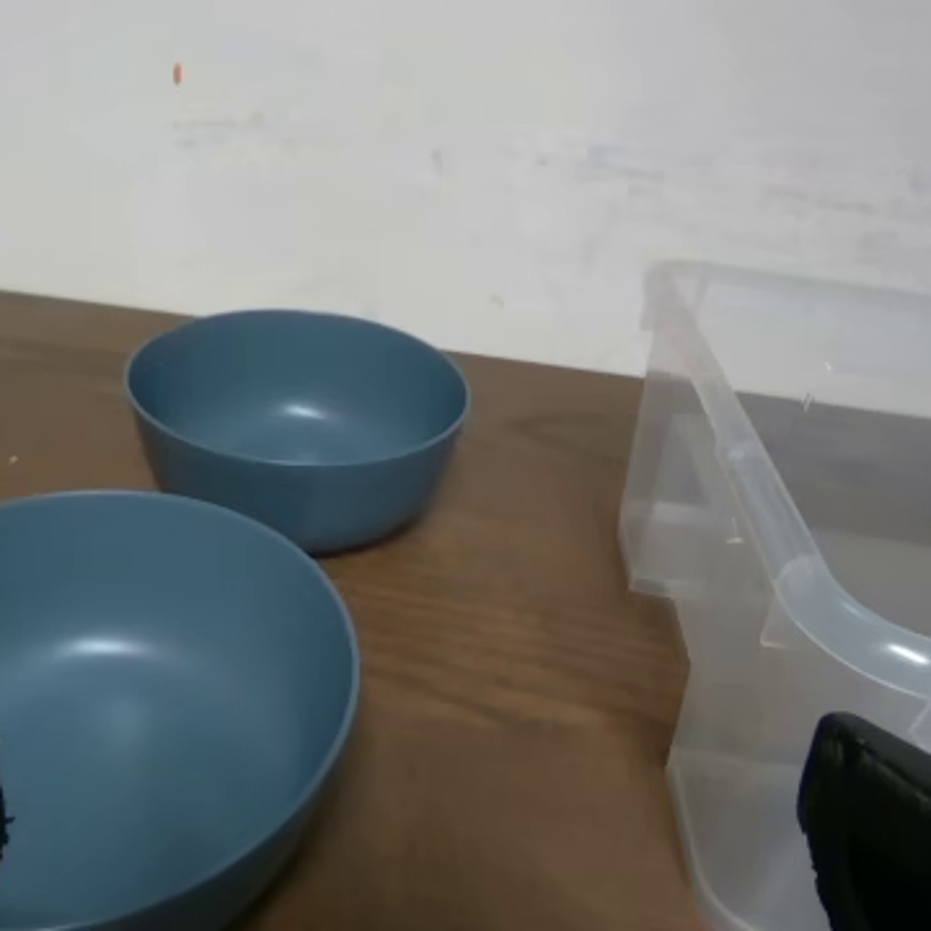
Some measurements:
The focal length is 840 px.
Operator: Left/right offset of the container at (883, 430) with respect to the end effector?
A: 24.7 cm to the right
B: 24.7 cm to the left
Robot: A
Operator: In the direction the fingers point, how far is the container at (883, 430) ahead of the jaws?
A: 14.8 cm
B: 31.0 cm
Robot: B
